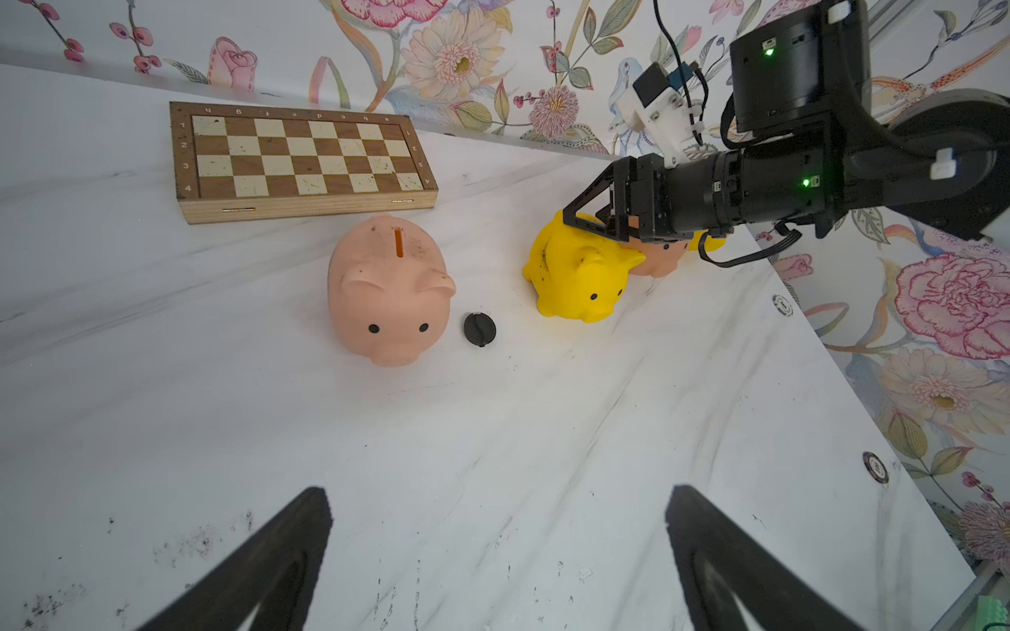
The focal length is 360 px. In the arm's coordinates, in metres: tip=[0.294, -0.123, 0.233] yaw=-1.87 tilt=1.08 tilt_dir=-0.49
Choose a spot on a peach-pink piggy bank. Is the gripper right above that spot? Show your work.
Peach-pink piggy bank: pixel (387, 290)
Spot straight below the gripper: (400, 538)
Gap right in the image ~ -0.041 m
Gap up in the image ~ 0.138 m
Image right, in the arm's axes = (cos(yaw), sin(yaw)) = (cos(-1.87), sin(-1.87)) = (-0.295, -0.956)
Image up, in the arm's axes = (-sin(yaw), cos(yaw)) = (0.956, -0.295)
Move = gap right * image right + gap up * image up = -0.041 * (-0.295, -0.956) + 0.138 * (0.956, -0.295) = (0.144, -0.002) m
Goal = tip + move = (0.294, -0.123) + (0.144, -0.002) = (0.438, -0.125) m
Distance to move = sqrt(0.144**2 + (-0.002)**2) = 0.144 m
Lined up (within 0.02 m)? 0.144 >= 0.02, so no
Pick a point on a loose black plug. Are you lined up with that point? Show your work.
Loose black plug: pixel (480, 329)
Spot straight below the gripper: (400, 538)
Gap right in the image ~ 0.054 m
Gap up in the image ~ 0.177 m
Image right, in the arm's axes = (cos(yaw), sin(yaw)) = (cos(-1.87), sin(-1.87)) = (-0.295, -0.956)
Image up, in the arm's axes = (-sin(yaw), cos(yaw)) = (0.956, -0.295)
Move = gap right * image right + gap up * image up = 0.054 * (-0.295, -0.956) + 0.177 * (0.956, -0.295) = (0.153, -0.104) m
Goal = tip + move = (0.294, -0.123) + (0.153, -0.104) = (0.447, -0.227) m
Distance to move = sqrt(0.153**2 + (-0.104)**2) = 0.185 m
Lined up (within 0.02 m)? 0.185 >= 0.02, so no
